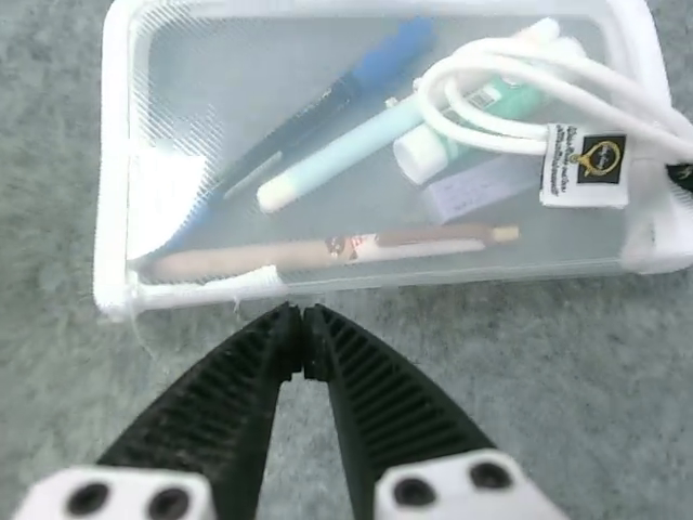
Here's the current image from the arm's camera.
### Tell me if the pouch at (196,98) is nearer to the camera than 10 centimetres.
No.

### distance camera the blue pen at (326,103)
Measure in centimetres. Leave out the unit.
20.3

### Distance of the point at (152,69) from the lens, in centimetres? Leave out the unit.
20.0

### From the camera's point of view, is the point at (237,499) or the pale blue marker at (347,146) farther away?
pale blue marker at (347,146)

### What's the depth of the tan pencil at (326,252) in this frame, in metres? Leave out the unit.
0.194

